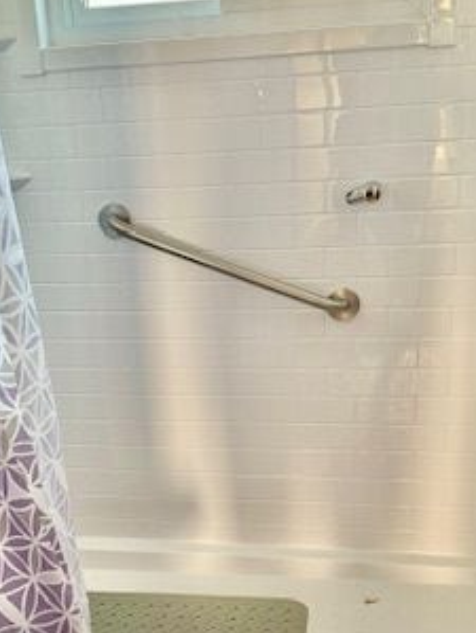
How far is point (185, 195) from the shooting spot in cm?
239

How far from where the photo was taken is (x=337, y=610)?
2.34 metres

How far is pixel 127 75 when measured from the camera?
2.33m

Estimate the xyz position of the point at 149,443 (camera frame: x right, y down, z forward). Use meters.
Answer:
(-0.25, 0.35, 2.58)

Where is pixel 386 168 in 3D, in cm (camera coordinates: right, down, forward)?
(35, -34, 230)

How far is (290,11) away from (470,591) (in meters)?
1.48

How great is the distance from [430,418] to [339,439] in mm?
239

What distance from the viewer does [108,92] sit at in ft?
7.70

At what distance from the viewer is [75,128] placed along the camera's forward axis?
2385mm

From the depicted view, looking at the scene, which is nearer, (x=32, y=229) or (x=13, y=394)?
(x=13, y=394)

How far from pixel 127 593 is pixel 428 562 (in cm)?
81

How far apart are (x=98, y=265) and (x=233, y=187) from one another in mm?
409

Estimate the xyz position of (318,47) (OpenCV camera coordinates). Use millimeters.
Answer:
(178, -599, 2236)

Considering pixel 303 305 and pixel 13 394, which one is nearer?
pixel 13 394

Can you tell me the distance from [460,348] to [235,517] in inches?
30.0

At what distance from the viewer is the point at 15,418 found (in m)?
1.81

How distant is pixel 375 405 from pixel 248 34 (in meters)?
0.95

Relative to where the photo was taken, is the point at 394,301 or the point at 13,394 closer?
the point at 13,394

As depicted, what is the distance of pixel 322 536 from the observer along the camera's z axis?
101 inches

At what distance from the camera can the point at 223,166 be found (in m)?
2.36

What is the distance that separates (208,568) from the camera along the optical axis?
2531 mm
